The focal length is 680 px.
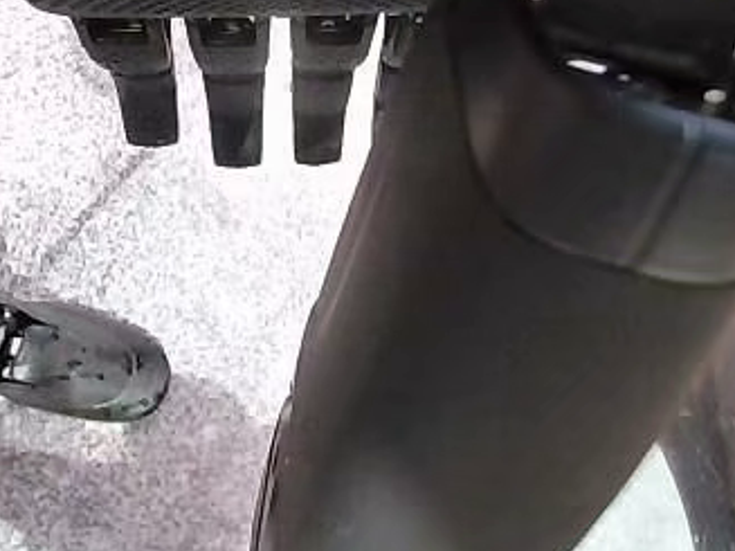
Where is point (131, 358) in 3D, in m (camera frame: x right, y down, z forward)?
(-0.157, 0.056, 0.446)

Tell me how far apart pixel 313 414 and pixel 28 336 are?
1.261ft

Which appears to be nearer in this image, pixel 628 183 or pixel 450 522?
pixel 628 183

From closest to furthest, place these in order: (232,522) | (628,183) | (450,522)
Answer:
(628,183) → (450,522) → (232,522)

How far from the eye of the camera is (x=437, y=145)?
5.2 centimetres

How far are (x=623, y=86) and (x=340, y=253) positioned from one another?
3.0 centimetres

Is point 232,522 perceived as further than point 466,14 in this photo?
Yes

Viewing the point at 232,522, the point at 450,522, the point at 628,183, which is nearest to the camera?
the point at 628,183

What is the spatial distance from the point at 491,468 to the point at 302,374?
0.066 ft

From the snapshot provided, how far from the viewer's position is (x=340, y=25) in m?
0.121

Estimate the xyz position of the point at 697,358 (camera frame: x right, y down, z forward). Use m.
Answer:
(0.026, 0.006, 0.060)

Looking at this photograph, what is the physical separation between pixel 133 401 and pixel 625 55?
1.456ft

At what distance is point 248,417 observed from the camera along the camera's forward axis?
1.646 ft

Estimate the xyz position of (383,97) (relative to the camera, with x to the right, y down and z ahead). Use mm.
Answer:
(4, -41, 158)

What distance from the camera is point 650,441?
6.6 cm

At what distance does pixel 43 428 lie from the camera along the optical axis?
0.442m

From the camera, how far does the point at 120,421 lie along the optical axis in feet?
1.496

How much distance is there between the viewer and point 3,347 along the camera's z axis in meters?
0.384

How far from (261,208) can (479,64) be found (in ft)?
1.549

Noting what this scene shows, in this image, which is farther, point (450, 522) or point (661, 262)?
point (450, 522)

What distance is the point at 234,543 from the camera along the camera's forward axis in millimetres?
493

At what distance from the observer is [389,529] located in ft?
0.243
